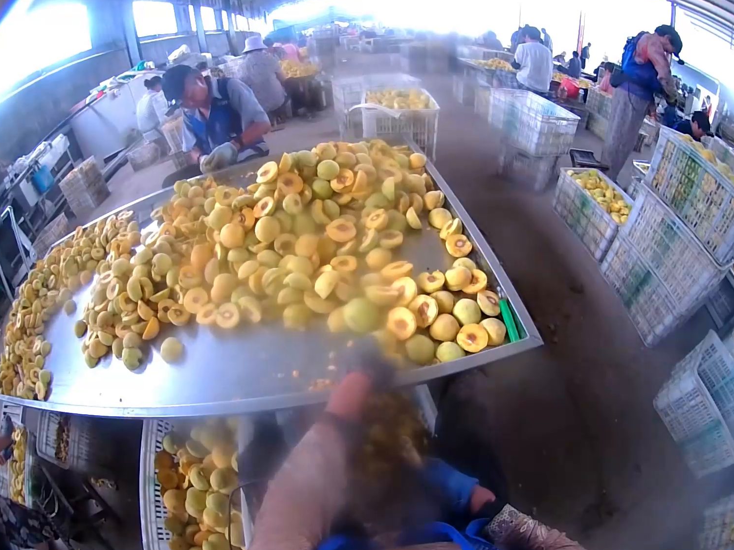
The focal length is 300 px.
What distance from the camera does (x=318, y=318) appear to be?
66.6cm

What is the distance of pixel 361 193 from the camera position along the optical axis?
0.825 meters

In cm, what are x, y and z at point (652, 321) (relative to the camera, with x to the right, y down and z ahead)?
(111.7, 17.1, 76.5)

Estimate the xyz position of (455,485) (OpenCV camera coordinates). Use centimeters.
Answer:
(13.3, 32.8, 36.9)

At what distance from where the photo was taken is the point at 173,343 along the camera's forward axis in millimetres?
629

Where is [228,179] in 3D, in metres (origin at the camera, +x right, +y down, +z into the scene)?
(-0.616, -0.424, 1.179)

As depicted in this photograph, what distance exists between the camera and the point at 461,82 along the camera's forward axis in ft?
11.094

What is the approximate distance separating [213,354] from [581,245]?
5.300 ft

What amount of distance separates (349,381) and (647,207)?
121.0cm

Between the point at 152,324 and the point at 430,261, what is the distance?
0.767 metres

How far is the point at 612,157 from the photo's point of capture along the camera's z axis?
1.234 meters

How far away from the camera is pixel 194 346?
0.649m

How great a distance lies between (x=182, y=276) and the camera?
694mm

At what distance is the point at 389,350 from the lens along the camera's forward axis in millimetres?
555

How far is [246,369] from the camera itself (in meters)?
0.606

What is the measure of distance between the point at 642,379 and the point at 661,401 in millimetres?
135

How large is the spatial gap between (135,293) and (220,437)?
472mm

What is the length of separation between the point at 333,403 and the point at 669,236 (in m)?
1.210
